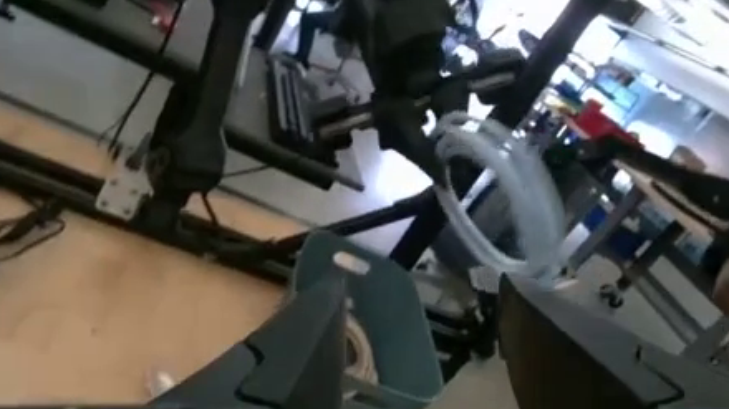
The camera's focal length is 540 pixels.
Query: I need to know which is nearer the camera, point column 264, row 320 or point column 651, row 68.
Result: point column 264, row 320
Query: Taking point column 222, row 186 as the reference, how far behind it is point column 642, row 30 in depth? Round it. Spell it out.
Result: four hundred centimetres
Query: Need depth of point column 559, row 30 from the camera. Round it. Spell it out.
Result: seventy-one centimetres
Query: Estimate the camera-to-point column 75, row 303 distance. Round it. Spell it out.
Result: sixty-one centimetres
